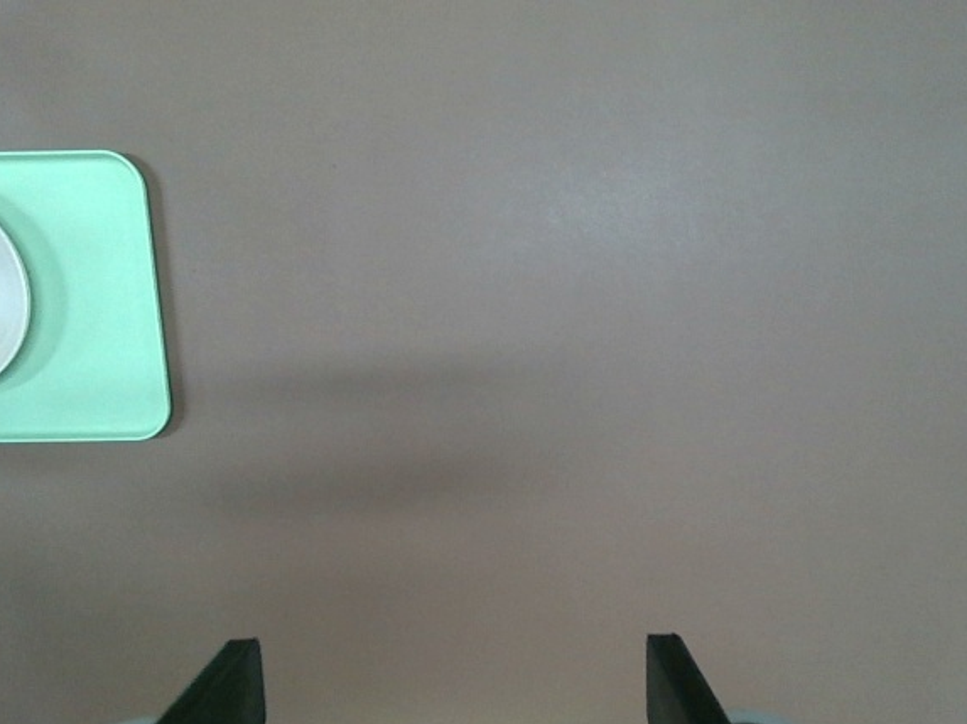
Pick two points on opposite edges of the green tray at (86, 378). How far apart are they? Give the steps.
Physical size ≈ 27.1 cm
Edges: (62, 152), (62, 441)
Apparent size = 441 - 152 = 289 px
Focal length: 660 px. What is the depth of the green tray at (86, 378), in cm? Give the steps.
Distance = focal length * physical size / apparent size = 660 * 27.1 / 289 = 61.9 cm
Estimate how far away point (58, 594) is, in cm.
67.7
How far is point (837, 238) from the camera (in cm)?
58.1
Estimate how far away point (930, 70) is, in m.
0.550
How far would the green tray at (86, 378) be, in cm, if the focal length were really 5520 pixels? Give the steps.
Distance = focal length * physical size / apparent size = 5520 * 27.1 / 289 = 517.6 cm
